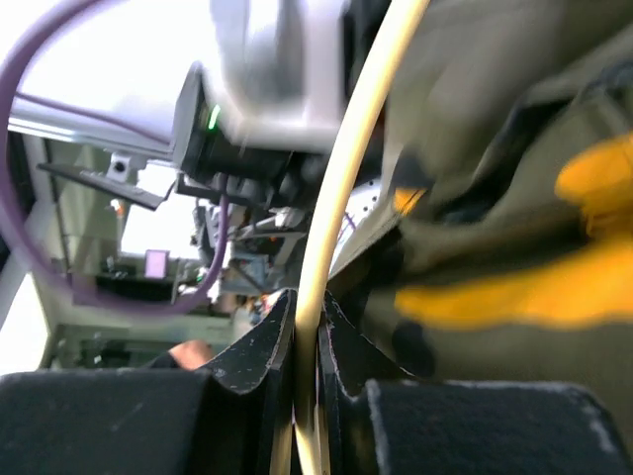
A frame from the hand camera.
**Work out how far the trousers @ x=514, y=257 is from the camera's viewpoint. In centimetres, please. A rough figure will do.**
It's about 15 cm away.

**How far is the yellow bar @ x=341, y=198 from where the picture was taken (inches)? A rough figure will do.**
Approximately 4 in.

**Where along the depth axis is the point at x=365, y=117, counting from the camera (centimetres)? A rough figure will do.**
9 cm or so.

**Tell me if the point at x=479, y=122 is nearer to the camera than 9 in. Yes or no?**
Yes

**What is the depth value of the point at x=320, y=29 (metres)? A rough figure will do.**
The camera is 0.14 m from the point at x=320, y=29.

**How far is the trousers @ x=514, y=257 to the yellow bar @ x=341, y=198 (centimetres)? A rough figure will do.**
Close to 9 cm.

